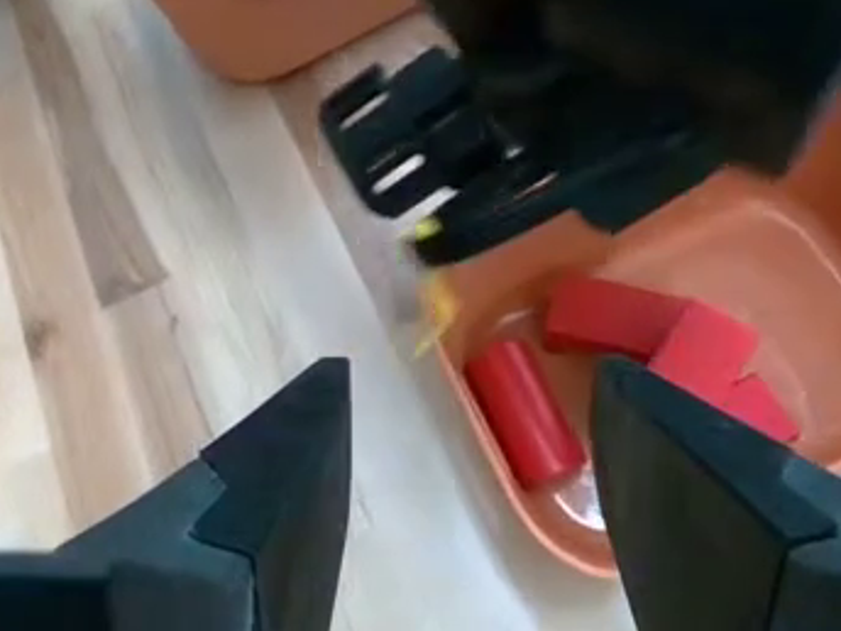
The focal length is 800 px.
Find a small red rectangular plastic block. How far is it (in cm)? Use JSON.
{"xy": [607, 319], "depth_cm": 34.5}
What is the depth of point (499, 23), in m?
0.226
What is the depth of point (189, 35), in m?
0.429
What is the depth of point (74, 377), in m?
0.406
